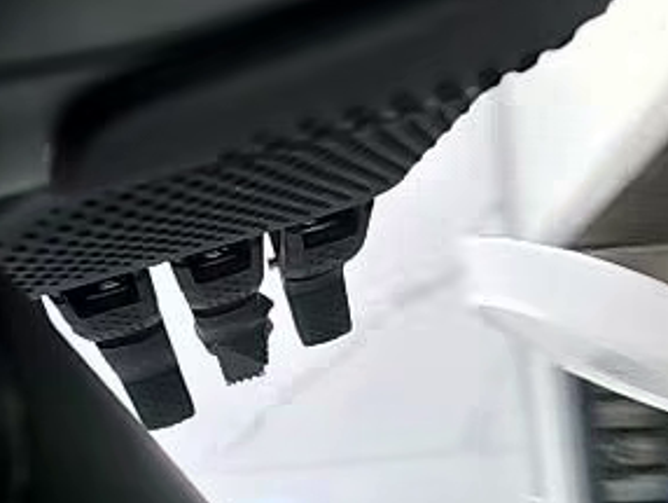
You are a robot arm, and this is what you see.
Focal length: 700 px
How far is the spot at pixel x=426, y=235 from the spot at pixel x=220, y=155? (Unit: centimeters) 65.6 centimetres
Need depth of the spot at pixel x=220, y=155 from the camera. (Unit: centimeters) 7.0 centimetres
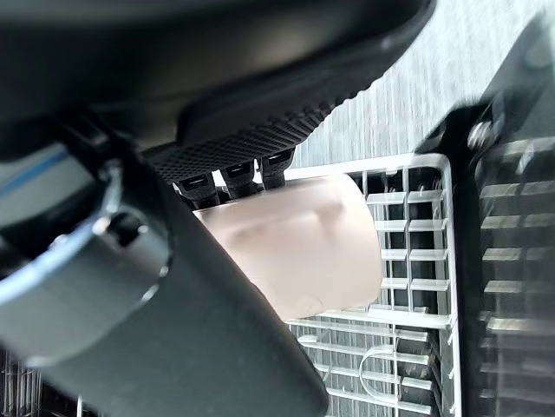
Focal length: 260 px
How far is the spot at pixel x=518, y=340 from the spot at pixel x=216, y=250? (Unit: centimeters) 23.5 centimetres
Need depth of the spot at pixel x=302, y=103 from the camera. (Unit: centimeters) 7.1 centimetres
